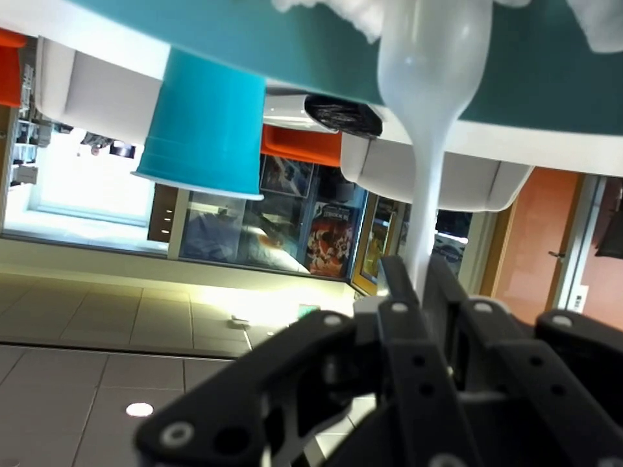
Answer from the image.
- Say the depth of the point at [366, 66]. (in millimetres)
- ~157 millimetres
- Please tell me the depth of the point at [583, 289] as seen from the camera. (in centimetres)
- ~380.0 centimetres
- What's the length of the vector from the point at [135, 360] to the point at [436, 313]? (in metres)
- ~4.466 metres
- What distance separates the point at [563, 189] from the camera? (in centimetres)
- ~365.4 centimetres
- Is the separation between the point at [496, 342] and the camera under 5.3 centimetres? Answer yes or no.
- no
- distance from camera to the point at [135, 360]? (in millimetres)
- ~4188 millimetres
